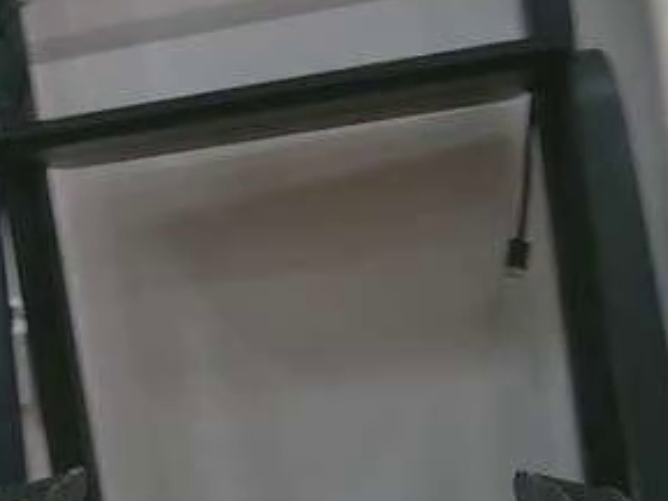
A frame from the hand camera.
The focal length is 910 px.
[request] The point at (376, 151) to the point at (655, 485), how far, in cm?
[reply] About 44.4 cm.
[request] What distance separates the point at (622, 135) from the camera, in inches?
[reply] About 28.9 in.
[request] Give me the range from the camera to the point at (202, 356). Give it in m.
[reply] About 1.006 m.
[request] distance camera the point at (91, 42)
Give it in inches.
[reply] About 38.8 in.
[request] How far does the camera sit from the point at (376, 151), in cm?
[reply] About 98.1 cm.
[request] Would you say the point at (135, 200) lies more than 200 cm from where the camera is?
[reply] No.
